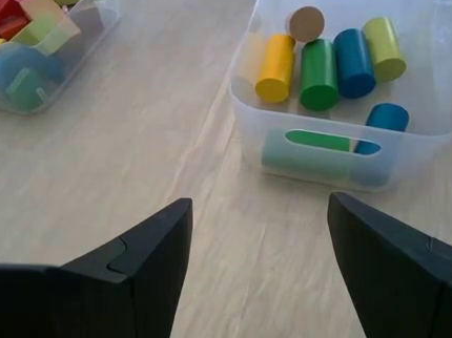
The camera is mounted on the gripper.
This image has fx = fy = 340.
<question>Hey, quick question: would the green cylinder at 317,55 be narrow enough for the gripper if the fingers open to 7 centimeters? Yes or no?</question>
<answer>yes</answer>
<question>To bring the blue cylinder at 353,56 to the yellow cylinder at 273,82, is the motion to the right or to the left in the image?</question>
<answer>left</answer>
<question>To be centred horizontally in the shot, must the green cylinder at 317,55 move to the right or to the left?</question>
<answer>left</answer>
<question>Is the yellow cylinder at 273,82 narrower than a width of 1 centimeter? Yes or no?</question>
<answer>no</answer>
